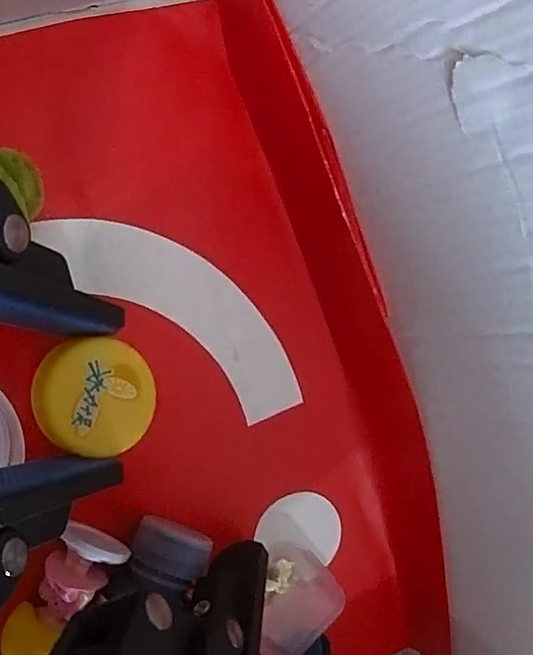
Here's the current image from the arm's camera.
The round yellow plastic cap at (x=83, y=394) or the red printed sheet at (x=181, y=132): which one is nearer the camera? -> The round yellow plastic cap is in front.
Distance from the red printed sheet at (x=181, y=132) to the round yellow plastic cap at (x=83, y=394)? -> Around 0.081 m, point to point.
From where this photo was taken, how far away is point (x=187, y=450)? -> About 0.137 m.
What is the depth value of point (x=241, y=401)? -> It's about 0.146 m away.
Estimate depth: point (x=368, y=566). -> Estimated at 0.167 m.
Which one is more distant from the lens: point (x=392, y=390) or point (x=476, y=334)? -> Point (x=392, y=390) lies farther out.
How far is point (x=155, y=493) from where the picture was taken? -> The camera is 0.132 m from point (x=155, y=493).
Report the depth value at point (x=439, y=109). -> Approximately 0.113 m.
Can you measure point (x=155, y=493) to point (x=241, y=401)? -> I'd say 0.036 m.
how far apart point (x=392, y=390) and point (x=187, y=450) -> I'd say 0.065 m.
